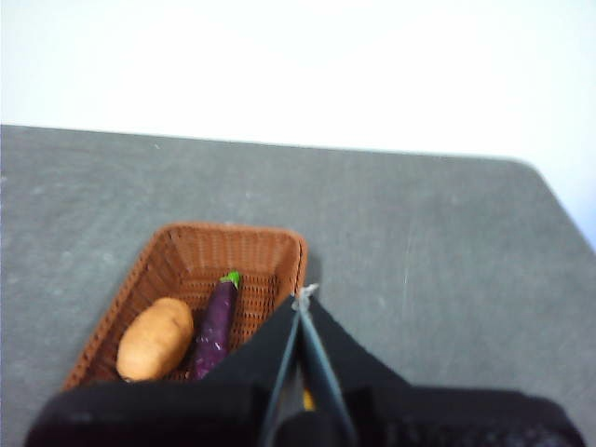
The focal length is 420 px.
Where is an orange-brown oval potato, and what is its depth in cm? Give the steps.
Pixel: (155, 340)
Opposite edges: (134, 320), (177, 363)
Span in pixels = √((177 - 134)² + (363 - 320)²) = 61 px
Physical span ≈ 5.9 cm
Depth = focal length · physical span / span in pixels = 420 · 5.9 / 61 = 40.6 cm
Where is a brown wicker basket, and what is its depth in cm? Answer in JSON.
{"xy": [181, 264], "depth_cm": 53.8}
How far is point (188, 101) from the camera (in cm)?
79.3
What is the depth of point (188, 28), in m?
0.70
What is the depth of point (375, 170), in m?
0.78
